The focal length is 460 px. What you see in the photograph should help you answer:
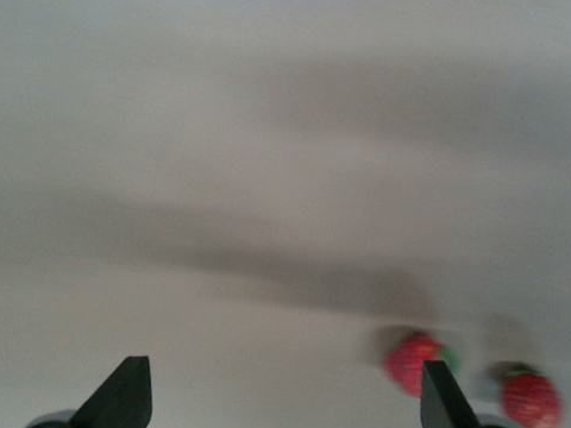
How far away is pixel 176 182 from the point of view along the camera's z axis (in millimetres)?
223

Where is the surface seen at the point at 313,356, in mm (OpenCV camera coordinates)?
(16, 79, 259)

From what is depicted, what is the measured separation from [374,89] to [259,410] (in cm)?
19.8

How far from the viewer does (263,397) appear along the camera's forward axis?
274mm

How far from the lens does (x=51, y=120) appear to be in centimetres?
21.6

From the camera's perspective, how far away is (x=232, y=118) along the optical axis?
0.682ft

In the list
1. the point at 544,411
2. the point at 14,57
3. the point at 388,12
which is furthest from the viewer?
the point at 544,411

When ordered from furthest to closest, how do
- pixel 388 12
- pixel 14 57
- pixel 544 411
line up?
pixel 544 411 → pixel 14 57 → pixel 388 12

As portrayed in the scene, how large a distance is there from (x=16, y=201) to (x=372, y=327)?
0.192 meters

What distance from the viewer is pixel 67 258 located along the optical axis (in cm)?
24.6

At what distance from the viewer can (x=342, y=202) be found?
220 mm

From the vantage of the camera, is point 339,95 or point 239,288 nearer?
point 339,95

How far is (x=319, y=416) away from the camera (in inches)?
10.93

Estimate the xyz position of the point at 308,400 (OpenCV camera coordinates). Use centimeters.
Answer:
(1.4, 10.9, 27.3)

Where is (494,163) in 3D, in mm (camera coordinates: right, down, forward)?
(97, -23, 205)

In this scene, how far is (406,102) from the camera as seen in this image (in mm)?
198

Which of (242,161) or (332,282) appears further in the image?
(332,282)

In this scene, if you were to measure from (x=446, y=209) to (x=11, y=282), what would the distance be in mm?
229

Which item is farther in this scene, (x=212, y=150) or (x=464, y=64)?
(x=212, y=150)

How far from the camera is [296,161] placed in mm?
213

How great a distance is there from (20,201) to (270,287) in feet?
0.427

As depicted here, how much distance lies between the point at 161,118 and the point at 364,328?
149mm
